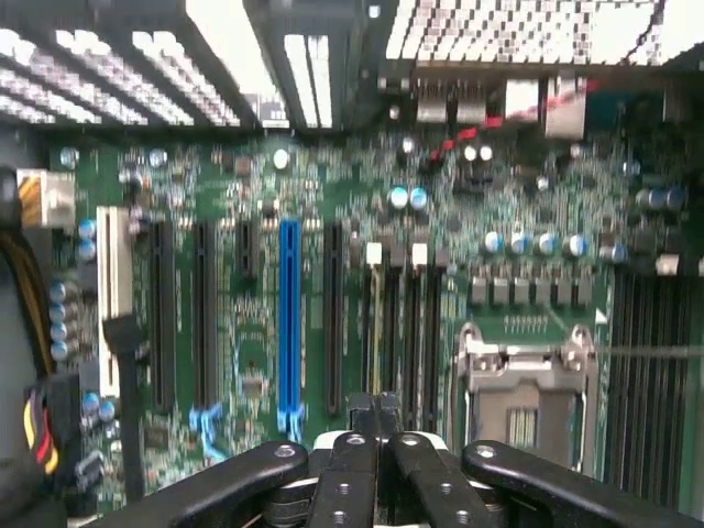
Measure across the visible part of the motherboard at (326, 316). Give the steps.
True span ≈ 27.1 cm
Endpoints: (53, 328), (611, 305)
Apparent span = sqrt((611 - 53)^2 + (328 - 305)^2) = 558 px
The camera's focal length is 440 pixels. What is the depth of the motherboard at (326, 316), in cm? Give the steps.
Depth = focal length * true span / apparent span = 440 * 27.1 / 558 = 21.4 cm
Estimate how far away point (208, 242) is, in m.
0.205
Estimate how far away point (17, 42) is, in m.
0.115
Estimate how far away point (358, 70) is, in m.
0.135
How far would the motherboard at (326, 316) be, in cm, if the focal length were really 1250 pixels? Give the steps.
Depth = focal length * true span / apparent span = 1250 * 27.1 / 558 = 60.7 cm
